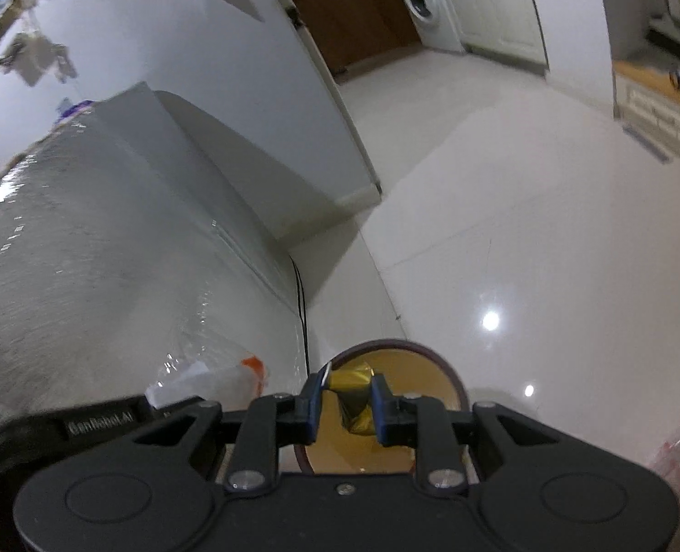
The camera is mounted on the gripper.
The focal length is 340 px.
Would you say the point at (366, 184) or the point at (430, 467) is farther from the camera? Return JSON.
Answer:
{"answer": "point at (366, 184)"}
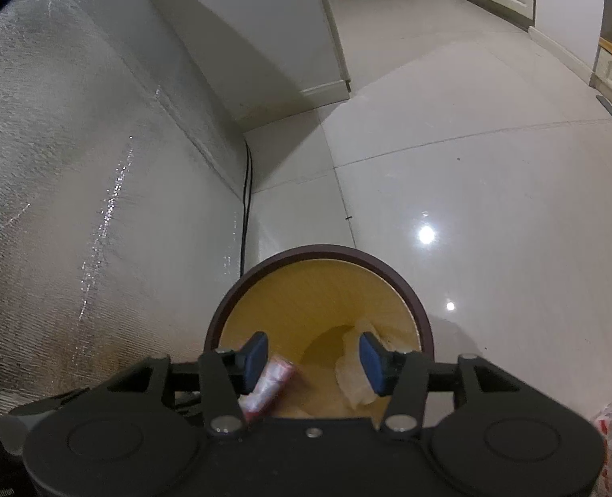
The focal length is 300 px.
Would you say the point at (212, 69) or the point at (472, 335) is farther from the camera? Return JSON.
Answer:
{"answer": "point at (212, 69)"}
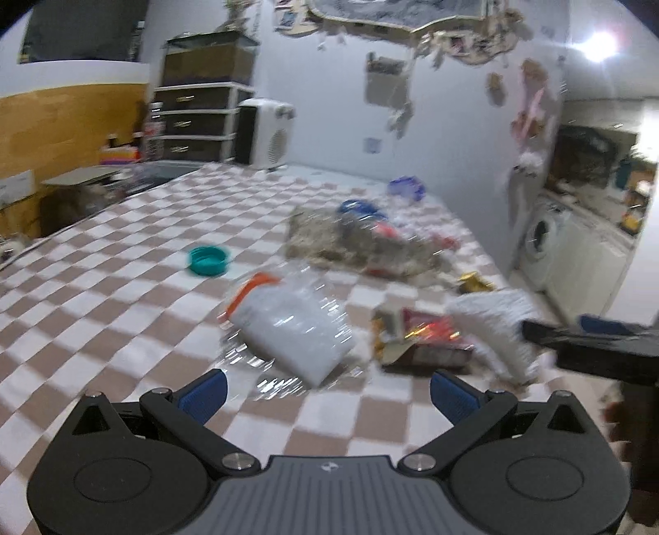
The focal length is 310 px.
Would you say the point at (480, 449) or the point at (410, 124) is farther from the camera? Return JSON.
Answer:
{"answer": "point at (410, 124)"}
